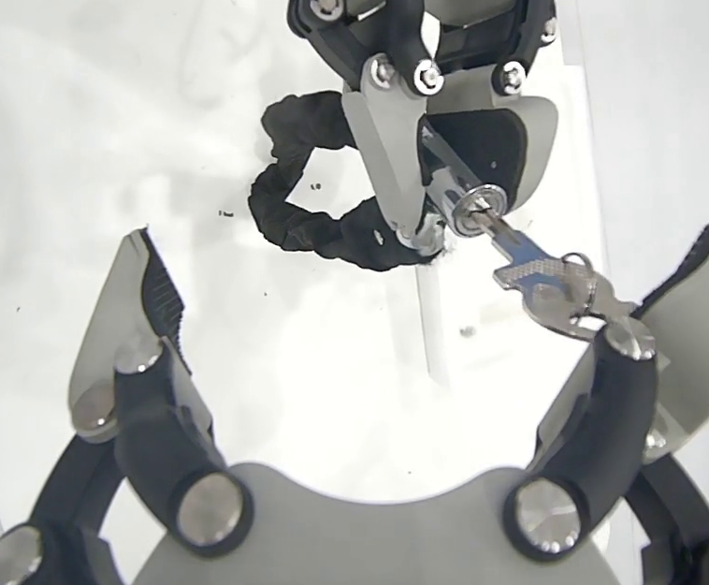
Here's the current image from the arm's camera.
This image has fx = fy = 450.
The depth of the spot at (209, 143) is 374 mm.
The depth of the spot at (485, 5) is 124 mm.
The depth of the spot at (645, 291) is 1360 mm.
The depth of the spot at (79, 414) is 89 mm.
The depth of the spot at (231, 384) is 422 mm.
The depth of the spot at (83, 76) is 337 mm.
